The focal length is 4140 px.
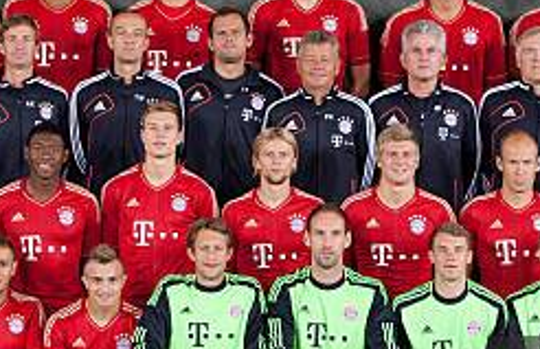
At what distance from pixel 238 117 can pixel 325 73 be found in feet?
1.91

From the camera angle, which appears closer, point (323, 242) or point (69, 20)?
point (323, 242)

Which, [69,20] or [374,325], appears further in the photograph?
[69,20]

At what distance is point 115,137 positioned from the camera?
19029 mm

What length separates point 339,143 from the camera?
18754mm

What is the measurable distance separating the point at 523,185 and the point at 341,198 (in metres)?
1.26

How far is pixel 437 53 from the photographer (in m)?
18.6

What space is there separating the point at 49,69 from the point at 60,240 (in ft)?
6.38

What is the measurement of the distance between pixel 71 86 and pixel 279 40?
1.03 m

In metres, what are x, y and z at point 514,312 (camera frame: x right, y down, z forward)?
(1.01, 0.57, 17.11)

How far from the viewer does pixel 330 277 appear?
17181 millimetres

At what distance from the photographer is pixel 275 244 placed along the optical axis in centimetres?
1802

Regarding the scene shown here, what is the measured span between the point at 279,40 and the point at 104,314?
2.89 m

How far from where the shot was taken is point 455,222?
17377 mm

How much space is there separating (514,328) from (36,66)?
3.79m

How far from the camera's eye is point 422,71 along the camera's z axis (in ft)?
61.1

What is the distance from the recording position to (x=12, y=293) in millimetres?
17790

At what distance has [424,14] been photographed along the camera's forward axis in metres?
19.9

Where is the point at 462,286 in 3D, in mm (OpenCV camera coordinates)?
(793, 462, 17090)

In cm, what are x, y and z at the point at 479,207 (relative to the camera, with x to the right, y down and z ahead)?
(92, 14, 1816)
